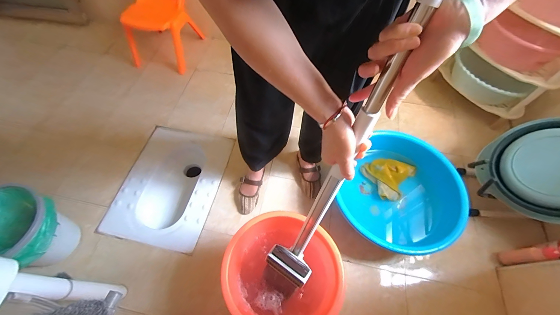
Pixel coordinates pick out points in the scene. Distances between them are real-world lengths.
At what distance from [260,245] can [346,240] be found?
0.386 metres

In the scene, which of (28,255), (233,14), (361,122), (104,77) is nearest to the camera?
(233,14)

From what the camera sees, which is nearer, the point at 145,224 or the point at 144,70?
the point at 145,224

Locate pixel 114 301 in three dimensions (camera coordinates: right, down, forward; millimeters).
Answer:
(-373, 324, 541)

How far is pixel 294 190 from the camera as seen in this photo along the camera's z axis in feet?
3.526

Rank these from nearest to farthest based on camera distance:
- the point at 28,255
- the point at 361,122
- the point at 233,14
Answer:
the point at 233,14 < the point at 361,122 < the point at 28,255

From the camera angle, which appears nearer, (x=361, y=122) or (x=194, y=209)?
(x=361, y=122)

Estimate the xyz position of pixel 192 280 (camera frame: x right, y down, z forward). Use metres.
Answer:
(-0.321, 0.451, 0.887)

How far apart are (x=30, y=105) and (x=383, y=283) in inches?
70.29

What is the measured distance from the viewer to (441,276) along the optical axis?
926 mm

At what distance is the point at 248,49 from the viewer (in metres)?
0.306

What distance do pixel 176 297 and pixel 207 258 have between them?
6.23 inches

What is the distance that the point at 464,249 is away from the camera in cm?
97.6

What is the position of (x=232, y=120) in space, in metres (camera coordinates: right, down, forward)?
(-0.248, -0.195, 1.271)

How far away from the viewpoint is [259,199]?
1.057 m

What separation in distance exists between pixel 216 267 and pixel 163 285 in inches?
7.38

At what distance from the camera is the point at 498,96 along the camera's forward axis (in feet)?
3.970

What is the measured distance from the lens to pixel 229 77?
1405 millimetres

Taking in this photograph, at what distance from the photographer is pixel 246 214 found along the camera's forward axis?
3.378 ft

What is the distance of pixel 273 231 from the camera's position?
80.4 cm

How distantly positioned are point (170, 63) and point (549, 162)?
1.871 m

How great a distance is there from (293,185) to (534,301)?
874 millimetres

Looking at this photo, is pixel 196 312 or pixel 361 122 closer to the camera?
pixel 361 122
